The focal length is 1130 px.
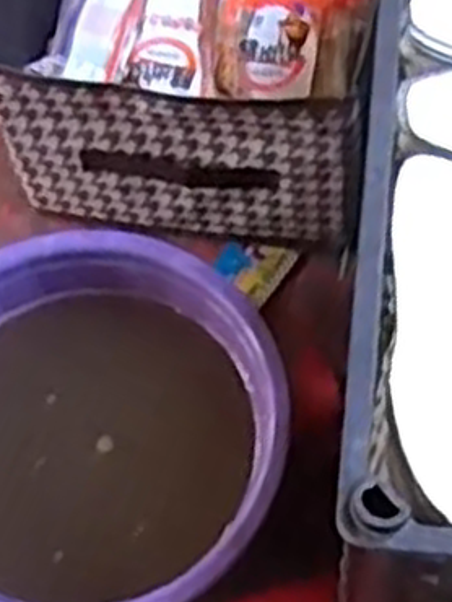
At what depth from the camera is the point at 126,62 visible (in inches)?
38.15

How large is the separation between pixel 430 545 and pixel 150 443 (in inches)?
12.55

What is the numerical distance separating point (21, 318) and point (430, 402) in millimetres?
376

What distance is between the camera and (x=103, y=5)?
1.005m

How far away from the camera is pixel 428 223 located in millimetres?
663

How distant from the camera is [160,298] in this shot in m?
0.863

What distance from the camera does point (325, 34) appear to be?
0.948 metres

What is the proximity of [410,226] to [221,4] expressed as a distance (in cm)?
39.8

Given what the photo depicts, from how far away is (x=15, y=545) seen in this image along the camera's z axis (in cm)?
79.3

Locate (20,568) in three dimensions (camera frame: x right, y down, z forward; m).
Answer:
(-0.143, 0.186, 0.787)

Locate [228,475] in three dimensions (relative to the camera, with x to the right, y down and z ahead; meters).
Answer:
(0.002, 0.130, 0.834)

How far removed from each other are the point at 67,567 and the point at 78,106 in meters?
0.331

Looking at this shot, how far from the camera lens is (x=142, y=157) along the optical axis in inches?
34.66

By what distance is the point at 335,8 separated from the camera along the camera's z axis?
96.1cm

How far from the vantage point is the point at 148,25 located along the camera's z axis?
0.985 m

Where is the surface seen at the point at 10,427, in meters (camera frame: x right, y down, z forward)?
(-0.157, 0.093, 0.836)

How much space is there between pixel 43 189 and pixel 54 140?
0.271 ft
